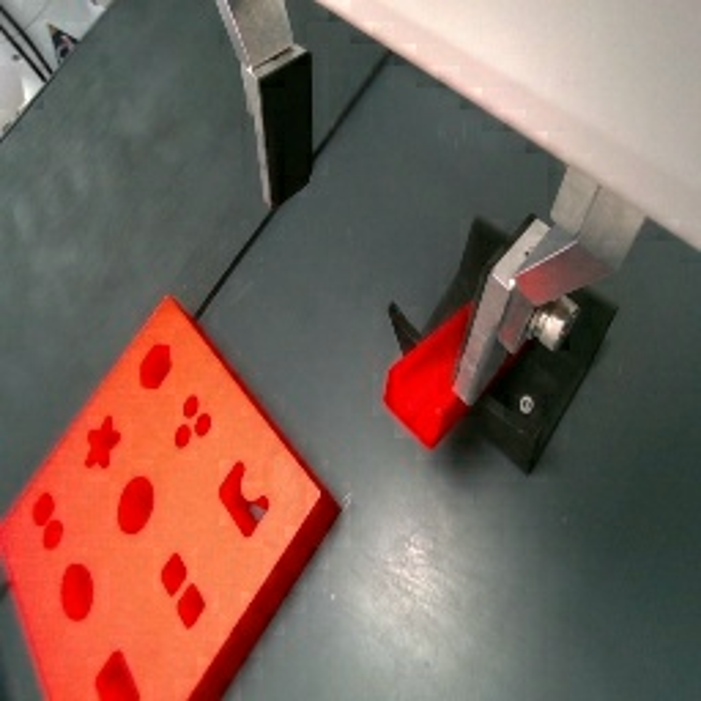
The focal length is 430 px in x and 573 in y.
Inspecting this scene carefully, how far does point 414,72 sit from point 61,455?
47.3cm

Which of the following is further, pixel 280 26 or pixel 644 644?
pixel 644 644

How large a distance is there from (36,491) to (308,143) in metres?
0.40

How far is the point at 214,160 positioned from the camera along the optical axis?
0.45m

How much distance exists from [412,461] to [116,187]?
34.6cm

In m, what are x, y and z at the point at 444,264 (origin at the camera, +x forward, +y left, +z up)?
(0.395, -0.095, 0.062)

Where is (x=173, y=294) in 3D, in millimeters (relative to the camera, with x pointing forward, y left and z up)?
(451, 178, 47)

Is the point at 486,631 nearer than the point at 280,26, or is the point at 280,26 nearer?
the point at 280,26

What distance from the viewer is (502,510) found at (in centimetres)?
31.6

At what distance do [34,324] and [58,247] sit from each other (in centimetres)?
6.1

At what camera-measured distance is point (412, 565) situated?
32.3cm

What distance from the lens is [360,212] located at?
0.45 m

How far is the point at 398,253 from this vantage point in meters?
0.41

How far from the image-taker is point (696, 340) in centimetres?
31.1

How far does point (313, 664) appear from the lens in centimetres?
32.2

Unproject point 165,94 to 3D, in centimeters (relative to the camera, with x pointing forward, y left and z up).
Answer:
(42.6, 17.7, 19.5)

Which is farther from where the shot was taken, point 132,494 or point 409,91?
point 409,91

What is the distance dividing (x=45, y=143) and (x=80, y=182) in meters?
0.04

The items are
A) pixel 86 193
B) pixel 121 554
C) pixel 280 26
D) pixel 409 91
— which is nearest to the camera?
pixel 280 26

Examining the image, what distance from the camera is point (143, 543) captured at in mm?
342

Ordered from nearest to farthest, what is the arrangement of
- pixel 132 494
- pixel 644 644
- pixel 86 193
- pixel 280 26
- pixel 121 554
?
pixel 280 26 < pixel 644 644 < pixel 121 554 < pixel 132 494 < pixel 86 193

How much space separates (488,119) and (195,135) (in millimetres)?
300

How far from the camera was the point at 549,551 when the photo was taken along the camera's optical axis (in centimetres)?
29.8
